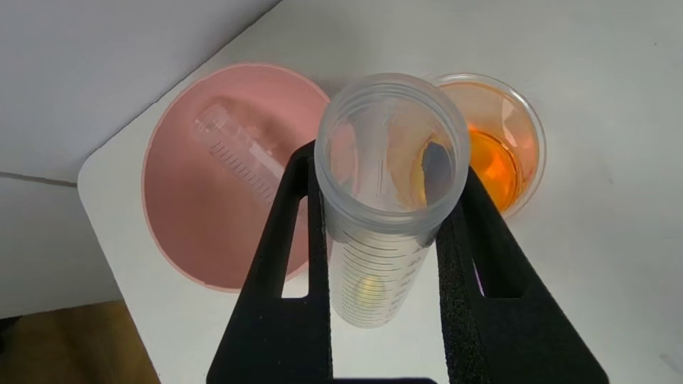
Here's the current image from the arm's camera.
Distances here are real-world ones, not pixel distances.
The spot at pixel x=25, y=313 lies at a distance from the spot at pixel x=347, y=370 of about 672 mm.
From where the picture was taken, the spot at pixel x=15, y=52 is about 286 mm away.
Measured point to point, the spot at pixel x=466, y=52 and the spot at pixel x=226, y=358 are 316 mm apart.
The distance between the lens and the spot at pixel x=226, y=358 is 70 mm.
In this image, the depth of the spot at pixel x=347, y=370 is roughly 342 mm.
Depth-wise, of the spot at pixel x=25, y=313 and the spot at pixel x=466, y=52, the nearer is the spot at pixel x=466, y=52.
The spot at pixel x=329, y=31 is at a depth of 369 mm.
